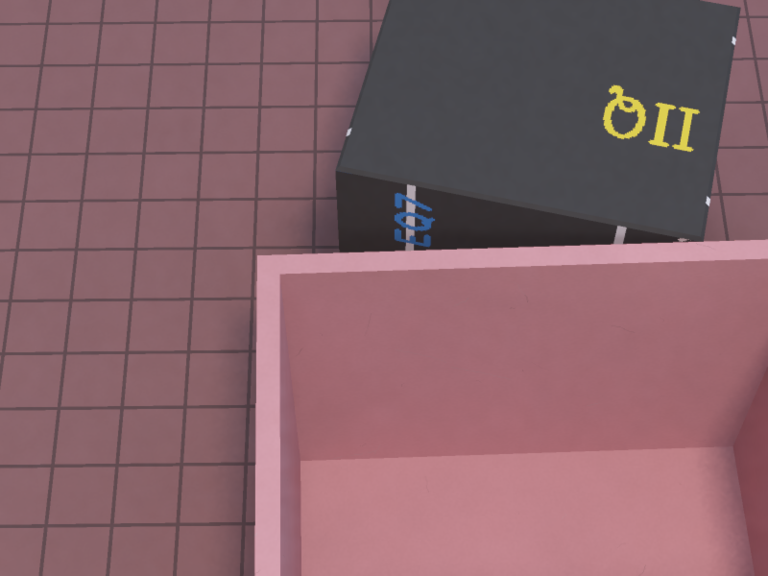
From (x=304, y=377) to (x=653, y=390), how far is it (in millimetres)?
80

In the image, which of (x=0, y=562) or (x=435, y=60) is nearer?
(x=435, y=60)

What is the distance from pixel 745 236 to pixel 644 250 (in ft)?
0.387

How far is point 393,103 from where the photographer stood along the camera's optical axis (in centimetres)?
34.1

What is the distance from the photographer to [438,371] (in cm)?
34.6

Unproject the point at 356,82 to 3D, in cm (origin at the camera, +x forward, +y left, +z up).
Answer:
(44.8, 0.8, 5.9)

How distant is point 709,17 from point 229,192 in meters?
0.143

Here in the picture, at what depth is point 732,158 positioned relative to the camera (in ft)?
1.424

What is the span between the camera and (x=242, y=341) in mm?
404

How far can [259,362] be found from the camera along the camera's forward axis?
29.8 centimetres

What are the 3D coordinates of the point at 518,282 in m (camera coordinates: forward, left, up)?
(0.315, -0.027, 0.001)

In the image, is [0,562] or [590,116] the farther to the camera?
[0,562]

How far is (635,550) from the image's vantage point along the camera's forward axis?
0.370m

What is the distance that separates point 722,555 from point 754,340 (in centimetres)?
6.0

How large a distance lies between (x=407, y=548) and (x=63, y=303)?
11.4 cm

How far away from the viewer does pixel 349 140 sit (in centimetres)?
33.6

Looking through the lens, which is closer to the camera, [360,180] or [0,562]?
[360,180]

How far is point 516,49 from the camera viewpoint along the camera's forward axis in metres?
0.349

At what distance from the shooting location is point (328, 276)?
310 millimetres

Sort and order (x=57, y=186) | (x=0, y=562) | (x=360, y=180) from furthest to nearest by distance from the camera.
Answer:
(x=57, y=186) > (x=0, y=562) > (x=360, y=180)

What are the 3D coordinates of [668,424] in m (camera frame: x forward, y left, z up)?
(0.373, -0.068, -0.033)

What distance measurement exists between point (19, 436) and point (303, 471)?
72mm

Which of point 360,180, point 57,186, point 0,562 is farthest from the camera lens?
point 57,186
